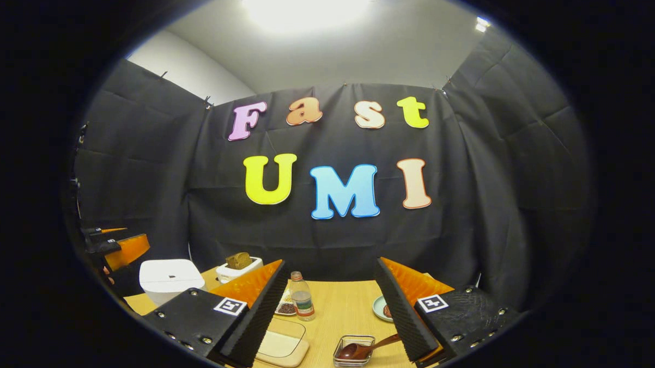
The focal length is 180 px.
Q: 100 cm — is the surface at (278, 62) closer than that to the camera?
A: No.
Q: Which one is more in the foreground, the surface at (273, 249) or the surface at (246, 132)?
A: It's the surface at (273, 249).
Q: Work out how far the surface at (349, 149) is from the camera's viewpoint.
A: Approximately 88.5 cm.
Q: How far apart are the surface at (347, 253) and the surface at (327, 280) in real space, point to point?
A: About 19.9 cm.
Q: What is the depth value of the surface at (347, 253)?
A: About 78.1 cm.
Q: Less than 200 cm between the lens and the surface at (357, 90)?
A: Yes.
Q: What's the distance to the surface at (327, 280) from the camera position?
A: It's 76.7 cm away.
